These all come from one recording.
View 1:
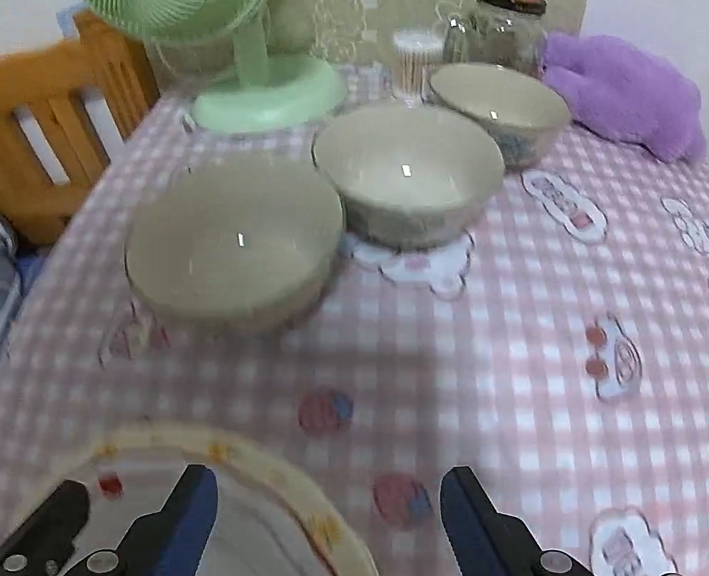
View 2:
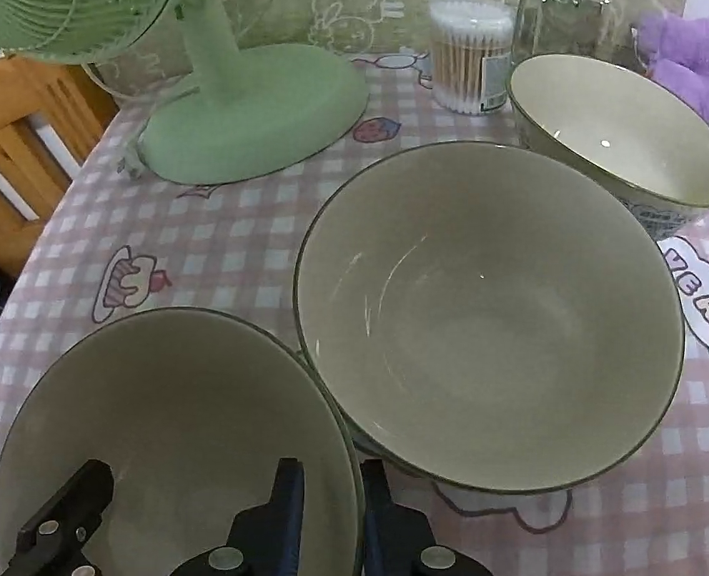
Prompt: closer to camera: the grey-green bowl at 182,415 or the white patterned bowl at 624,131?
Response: The grey-green bowl

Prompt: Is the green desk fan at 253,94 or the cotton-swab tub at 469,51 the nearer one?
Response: The cotton-swab tub

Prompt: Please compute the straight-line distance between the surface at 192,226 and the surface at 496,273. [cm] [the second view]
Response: 17.6 cm

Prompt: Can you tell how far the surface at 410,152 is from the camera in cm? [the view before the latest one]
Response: 32.1 cm

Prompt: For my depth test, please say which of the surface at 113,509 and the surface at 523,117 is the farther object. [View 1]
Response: The surface at 523,117

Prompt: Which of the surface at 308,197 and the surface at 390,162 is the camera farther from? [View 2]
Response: The surface at 308,197

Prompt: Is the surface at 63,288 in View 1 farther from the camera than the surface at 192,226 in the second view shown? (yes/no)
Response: Yes

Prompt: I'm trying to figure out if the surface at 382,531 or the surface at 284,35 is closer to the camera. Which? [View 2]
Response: The surface at 382,531

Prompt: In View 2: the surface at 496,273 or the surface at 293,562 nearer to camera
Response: The surface at 293,562

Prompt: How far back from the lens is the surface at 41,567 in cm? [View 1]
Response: 7.2 cm

